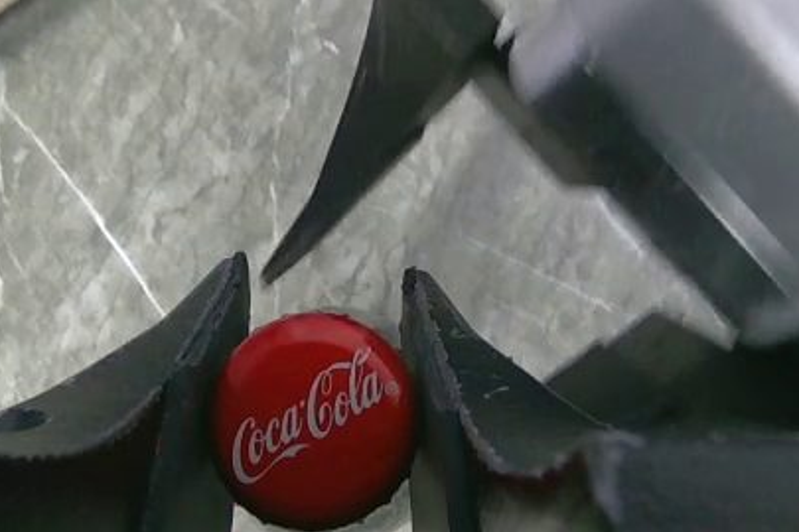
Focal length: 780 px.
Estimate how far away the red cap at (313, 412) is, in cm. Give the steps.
Actual size: about 2.8 cm
Edges: (313, 312), (313, 529)
Apparent size = 529 - 312 = 217 px
Depth = focal length * actual size / apparent size = 780 * 2.8 / 217 = 10.1 cm
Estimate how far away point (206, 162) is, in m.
0.410
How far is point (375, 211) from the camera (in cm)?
40.7
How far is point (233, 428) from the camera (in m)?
0.101
